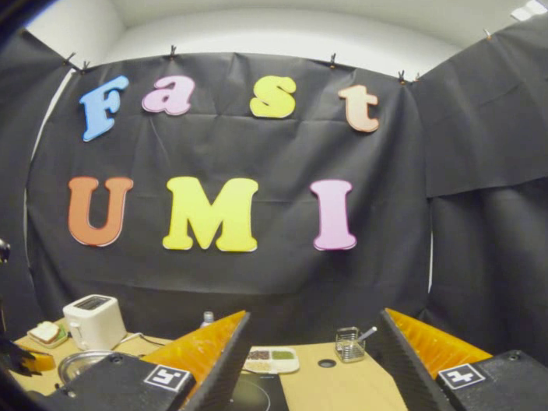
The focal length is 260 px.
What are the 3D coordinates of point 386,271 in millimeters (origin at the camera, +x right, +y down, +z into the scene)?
(452, 303, 905)

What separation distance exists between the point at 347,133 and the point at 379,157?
19.6cm

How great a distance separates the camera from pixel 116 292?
803 mm

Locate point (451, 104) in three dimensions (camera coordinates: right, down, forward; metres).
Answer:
(0.797, -0.556, 0.846)

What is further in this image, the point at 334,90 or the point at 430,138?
the point at 334,90

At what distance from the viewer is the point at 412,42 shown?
140.2 centimetres

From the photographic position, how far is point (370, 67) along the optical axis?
1.26 m

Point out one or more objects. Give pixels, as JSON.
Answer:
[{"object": "toaster", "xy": [93, 321]}]

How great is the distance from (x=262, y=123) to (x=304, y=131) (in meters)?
0.19

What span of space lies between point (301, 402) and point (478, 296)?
2.367 feet

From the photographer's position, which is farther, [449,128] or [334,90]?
[334,90]

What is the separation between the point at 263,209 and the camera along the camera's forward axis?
3.177 ft

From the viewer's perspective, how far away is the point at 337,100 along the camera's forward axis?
112.6 cm

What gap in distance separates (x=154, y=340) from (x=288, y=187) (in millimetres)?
856

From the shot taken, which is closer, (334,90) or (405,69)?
(334,90)

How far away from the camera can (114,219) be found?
868 millimetres

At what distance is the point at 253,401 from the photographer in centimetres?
38.0

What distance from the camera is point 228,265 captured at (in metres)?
0.90
